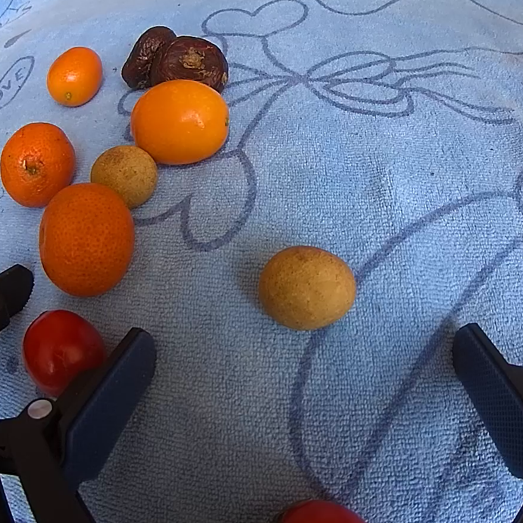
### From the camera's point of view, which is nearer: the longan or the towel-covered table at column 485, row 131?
The longan.

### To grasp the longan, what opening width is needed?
About 2.9 cm.

